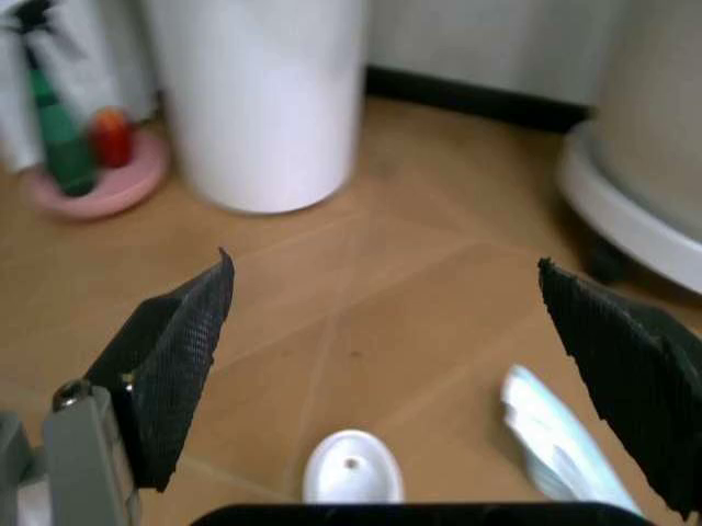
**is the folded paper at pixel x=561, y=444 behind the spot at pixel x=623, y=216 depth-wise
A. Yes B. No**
B

